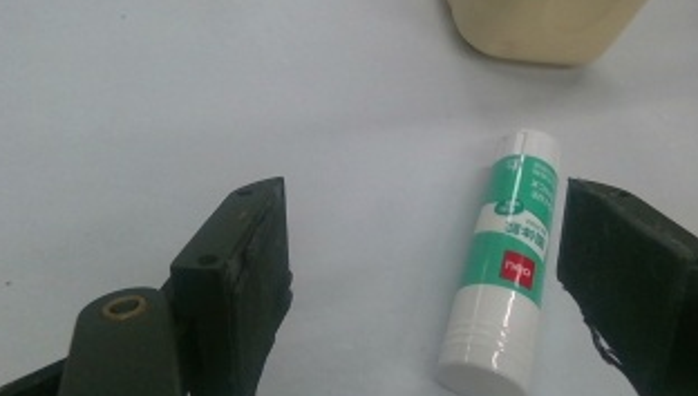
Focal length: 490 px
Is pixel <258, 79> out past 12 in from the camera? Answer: Nope.
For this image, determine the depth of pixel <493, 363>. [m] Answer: 0.128 m.
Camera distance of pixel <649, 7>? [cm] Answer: 30.3 cm.
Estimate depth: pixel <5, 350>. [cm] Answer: 12.9 cm.
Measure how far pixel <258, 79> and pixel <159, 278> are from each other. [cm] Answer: 9.2 cm.
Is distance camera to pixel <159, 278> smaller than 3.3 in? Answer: Nope.
